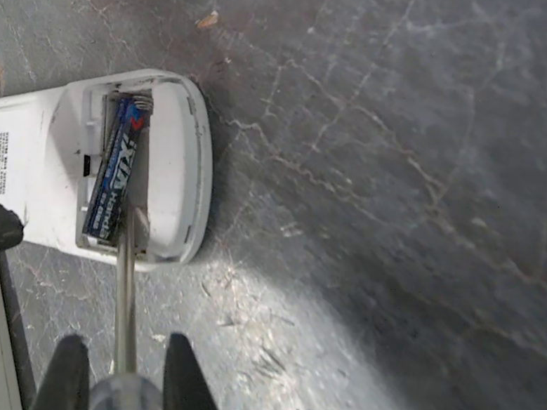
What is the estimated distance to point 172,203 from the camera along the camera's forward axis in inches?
5.29

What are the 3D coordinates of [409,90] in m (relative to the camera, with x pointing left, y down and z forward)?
(-0.028, -0.024, 0.114)

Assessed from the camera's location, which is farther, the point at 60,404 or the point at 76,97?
the point at 76,97

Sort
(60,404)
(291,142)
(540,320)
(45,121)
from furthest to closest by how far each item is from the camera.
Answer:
(45,121) → (291,142) → (540,320) → (60,404)

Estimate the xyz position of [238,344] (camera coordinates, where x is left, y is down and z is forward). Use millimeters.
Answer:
(11, 34, 138)

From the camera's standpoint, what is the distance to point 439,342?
114mm

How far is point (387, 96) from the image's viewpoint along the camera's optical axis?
116 millimetres

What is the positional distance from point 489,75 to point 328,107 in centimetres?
3.2

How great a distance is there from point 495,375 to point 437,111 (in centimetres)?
4.7

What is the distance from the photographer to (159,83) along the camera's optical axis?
137mm

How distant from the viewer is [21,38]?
0.200 meters

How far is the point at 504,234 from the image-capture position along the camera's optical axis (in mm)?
107

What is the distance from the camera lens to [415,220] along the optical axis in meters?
0.115

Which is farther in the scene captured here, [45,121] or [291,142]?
[45,121]

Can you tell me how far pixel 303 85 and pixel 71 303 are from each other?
0.117 meters

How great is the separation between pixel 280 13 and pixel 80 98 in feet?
0.227

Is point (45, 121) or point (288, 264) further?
point (45, 121)

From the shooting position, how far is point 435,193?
0.113m

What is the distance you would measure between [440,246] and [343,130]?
0.029 meters

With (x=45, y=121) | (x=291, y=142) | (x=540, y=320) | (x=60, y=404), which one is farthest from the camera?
(x=45, y=121)

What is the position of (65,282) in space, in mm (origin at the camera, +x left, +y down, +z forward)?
(80, 29, 178)

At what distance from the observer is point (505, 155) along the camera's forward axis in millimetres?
106
